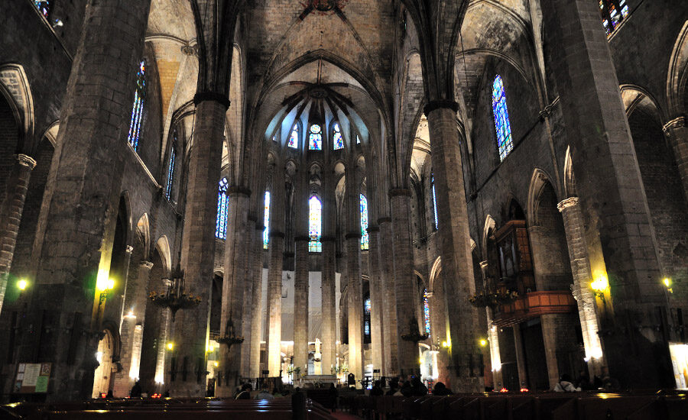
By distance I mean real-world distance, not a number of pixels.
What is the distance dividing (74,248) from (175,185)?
21615mm

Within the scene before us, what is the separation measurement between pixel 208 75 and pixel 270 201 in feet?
54.4

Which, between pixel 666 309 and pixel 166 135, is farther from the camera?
pixel 166 135

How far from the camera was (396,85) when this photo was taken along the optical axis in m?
26.0

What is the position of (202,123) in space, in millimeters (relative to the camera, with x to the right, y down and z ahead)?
(-4692, -2871, 15961)

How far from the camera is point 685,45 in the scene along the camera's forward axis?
12758 mm

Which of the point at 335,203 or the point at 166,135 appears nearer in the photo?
the point at 166,135

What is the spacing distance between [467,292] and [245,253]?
13214 mm

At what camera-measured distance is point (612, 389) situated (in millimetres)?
6512

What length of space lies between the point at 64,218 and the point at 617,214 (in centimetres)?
815

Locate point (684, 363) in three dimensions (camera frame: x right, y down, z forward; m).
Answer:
(4.88, 2.20, 6.91)

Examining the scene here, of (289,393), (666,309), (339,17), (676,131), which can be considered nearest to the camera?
(666,309)

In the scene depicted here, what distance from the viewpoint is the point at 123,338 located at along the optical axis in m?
21.8

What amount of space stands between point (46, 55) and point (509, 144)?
736 inches

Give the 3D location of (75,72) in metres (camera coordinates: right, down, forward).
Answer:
(-4.39, -2.25, 7.88)

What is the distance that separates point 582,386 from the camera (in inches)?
425

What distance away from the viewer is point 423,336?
22328mm

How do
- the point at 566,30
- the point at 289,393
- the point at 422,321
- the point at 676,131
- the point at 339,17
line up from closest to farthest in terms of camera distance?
1. the point at 566,30
2. the point at 676,131
3. the point at 289,393
4. the point at 339,17
5. the point at 422,321

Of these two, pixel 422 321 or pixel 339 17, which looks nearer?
pixel 339 17

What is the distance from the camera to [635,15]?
1438 centimetres

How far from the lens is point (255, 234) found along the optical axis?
29.5 m

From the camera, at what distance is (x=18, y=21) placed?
12867 mm

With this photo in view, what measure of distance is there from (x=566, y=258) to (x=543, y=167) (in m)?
4.18
